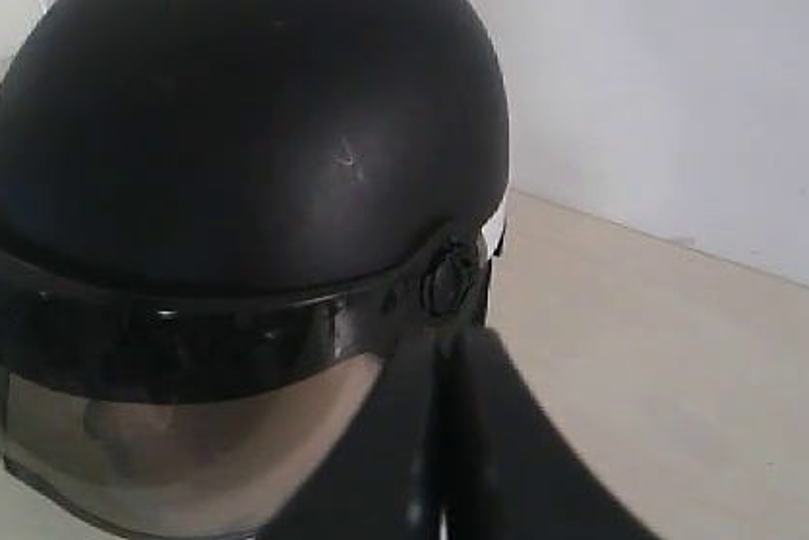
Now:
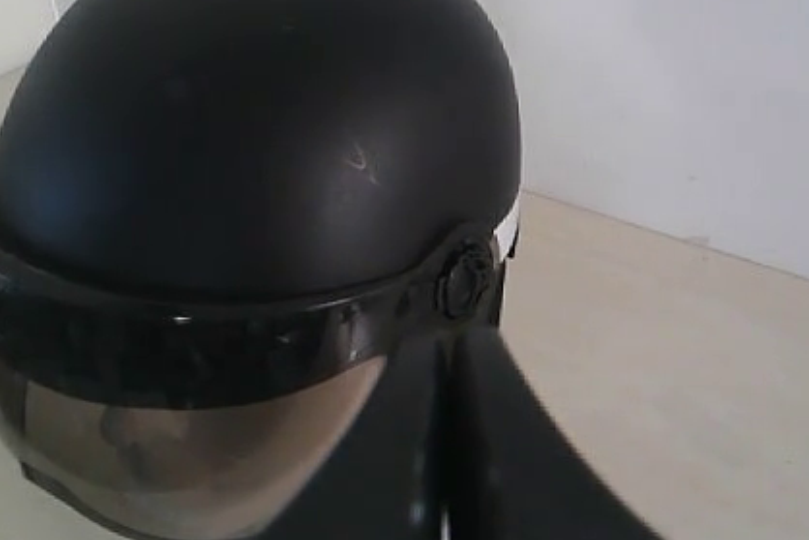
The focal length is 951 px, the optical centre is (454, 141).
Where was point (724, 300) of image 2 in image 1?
[710, 301]
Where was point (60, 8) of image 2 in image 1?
out of view
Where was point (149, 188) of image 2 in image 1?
[130, 191]
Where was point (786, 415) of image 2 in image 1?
[770, 416]
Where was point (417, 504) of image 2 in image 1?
on the gripper
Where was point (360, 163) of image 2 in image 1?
[348, 160]
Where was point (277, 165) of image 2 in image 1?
[260, 169]
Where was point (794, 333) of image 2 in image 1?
[779, 335]
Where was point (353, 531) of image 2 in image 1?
on the gripper
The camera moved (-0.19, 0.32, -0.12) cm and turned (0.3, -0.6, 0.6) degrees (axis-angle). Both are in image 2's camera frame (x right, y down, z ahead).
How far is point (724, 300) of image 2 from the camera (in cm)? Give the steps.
Same point in image 1: (710, 301)
Lens distortion: small
Without the rotation = (710, 301) rotated by (-0.3, 0.6, -0.6) degrees = (723, 304)
Disparity in y = 304 − 300 = 4 px, too small to triangulate
Depth by eye ≈ 78.2 cm
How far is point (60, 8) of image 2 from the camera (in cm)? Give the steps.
Same point in image 1: out of view, so can't triangulate
Depth by eye ≈ 118.5 cm
